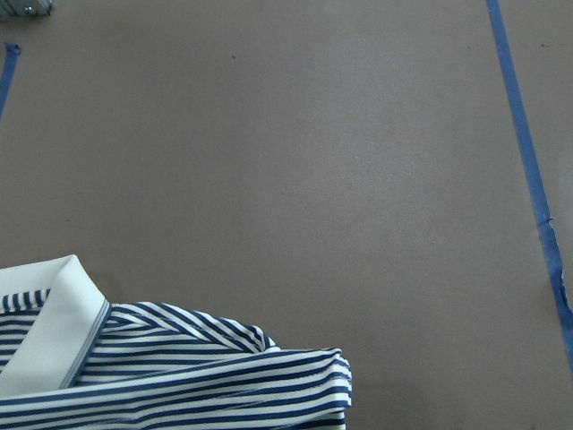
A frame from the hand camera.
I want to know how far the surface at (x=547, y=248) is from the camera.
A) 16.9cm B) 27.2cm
B
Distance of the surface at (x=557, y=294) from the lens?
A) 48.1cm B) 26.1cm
B
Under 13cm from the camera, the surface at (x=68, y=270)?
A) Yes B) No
B
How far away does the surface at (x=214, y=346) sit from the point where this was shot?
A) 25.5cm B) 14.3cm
A
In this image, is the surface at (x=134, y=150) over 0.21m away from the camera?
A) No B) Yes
B
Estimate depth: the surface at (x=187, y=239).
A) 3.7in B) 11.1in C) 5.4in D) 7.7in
B
